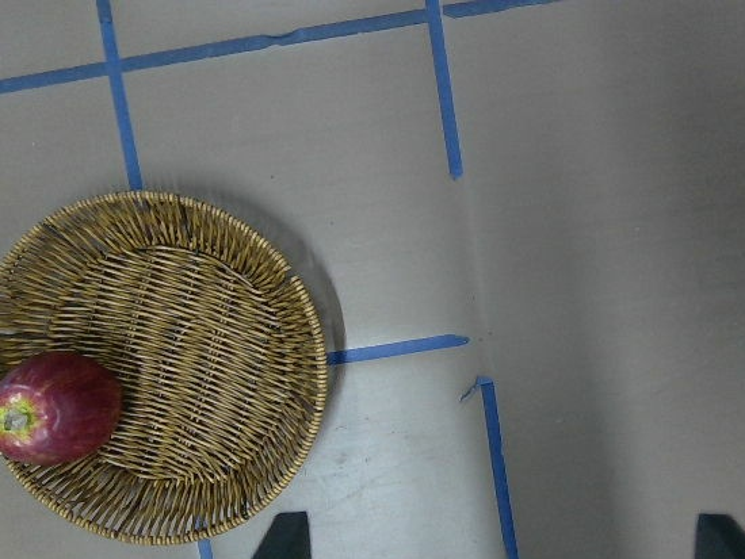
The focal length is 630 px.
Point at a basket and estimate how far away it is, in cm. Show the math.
Pixel: (152, 283)
Edges: (151, 193), (176, 542)
Apparent span = √((176 − 151)² + (542 − 193)²) = 350 px
Real span ≈ 25.1 cm
Depth = focal length × real span / apparent span = 630 × 25.1 / 350 = 45.2 cm
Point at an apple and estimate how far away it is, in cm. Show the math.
Pixel: (58, 398)
Edges: (60, 352), (60, 462)
Apparent span = 462 − 352 = 110 px
Real span ≈ 7.3 cm
Depth = focal length × real span / apparent span = 630 × 7.3 / 110 = 41.8 cm
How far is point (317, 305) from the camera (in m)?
0.471
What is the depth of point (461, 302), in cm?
47.0
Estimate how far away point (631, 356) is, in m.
0.474
